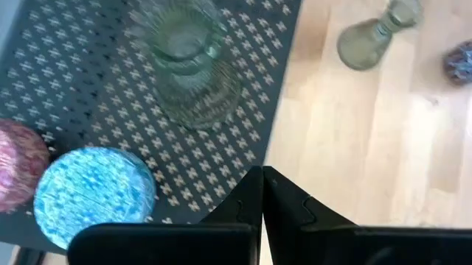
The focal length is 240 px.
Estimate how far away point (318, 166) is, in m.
0.33
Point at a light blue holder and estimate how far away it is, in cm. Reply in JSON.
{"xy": [94, 193], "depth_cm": 14.1}
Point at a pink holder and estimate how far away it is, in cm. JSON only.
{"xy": [20, 165], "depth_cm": 14.3}
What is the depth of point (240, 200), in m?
0.07
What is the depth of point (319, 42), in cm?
35.5
